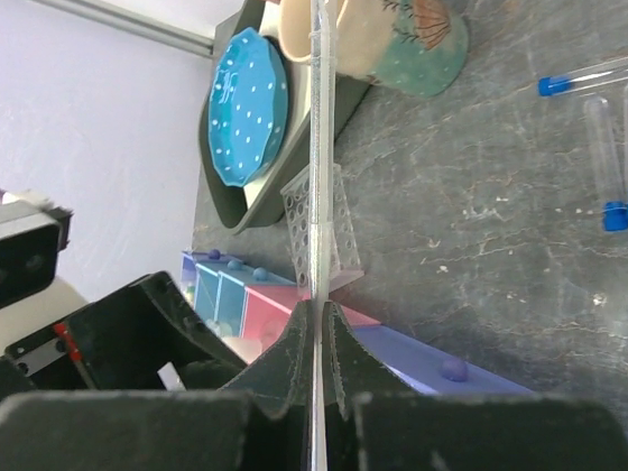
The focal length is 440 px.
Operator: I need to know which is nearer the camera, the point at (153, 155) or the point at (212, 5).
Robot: point at (212, 5)
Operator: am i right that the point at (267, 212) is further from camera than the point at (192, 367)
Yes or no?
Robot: yes
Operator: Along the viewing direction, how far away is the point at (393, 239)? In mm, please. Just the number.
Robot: 423
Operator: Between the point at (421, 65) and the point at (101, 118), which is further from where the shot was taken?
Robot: point at (101, 118)
